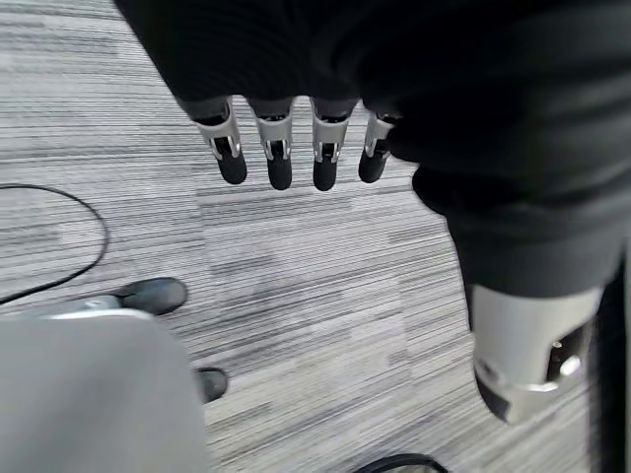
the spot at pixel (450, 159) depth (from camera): 6 centimeters
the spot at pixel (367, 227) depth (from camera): 69 centimeters
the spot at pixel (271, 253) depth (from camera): 62 centimeters
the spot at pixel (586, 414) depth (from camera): 109 centimeters
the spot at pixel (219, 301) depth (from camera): 58 centimeters
